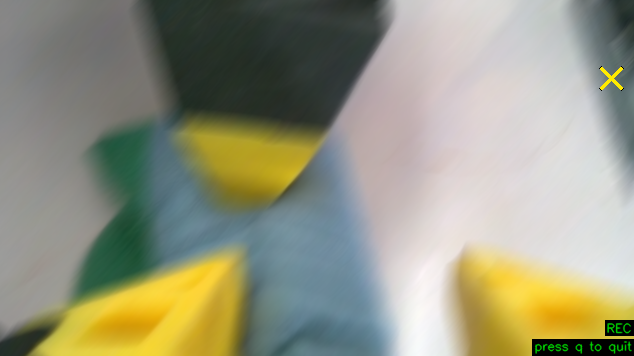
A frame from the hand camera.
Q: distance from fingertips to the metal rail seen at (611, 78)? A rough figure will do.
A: 30 centimetres.
